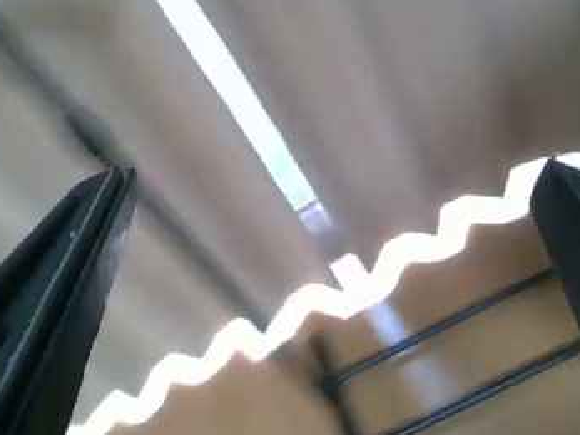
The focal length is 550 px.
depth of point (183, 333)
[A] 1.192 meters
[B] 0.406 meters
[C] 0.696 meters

[A] 1.192 meters

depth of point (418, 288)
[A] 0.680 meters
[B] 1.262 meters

[B] 1.262 meters

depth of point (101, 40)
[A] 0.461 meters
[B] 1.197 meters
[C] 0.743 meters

[C] 0.743 meters

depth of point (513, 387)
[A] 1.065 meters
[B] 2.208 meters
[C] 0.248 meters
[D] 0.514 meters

[A] 1.065 meters

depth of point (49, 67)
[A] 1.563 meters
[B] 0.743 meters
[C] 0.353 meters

[B] 0.743 meters

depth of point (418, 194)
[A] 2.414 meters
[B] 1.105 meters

[B] 1.105 meters

